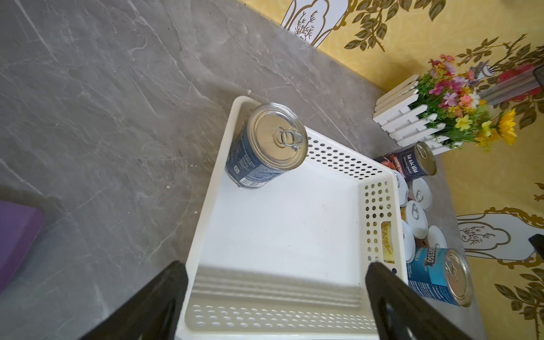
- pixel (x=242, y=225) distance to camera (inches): 11.6
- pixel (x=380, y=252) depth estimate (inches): 14.0
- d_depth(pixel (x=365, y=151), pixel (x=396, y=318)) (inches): 16.5
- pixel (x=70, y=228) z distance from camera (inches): 8.2
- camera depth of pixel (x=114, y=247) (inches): 8.7
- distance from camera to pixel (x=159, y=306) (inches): 3.1
